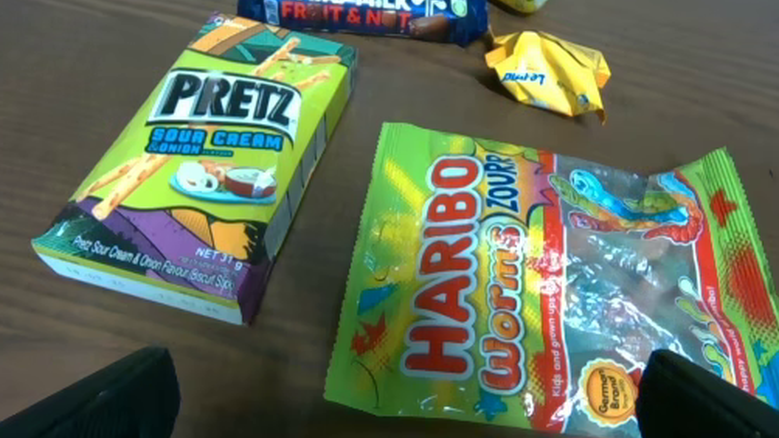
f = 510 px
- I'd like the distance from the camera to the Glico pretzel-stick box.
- About 7.3 inches.
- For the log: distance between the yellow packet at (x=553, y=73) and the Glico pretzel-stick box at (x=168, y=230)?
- About 8.2 inches.
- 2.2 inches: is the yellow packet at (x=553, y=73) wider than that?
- No.
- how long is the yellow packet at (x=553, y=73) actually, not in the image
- About 2.6 inches.
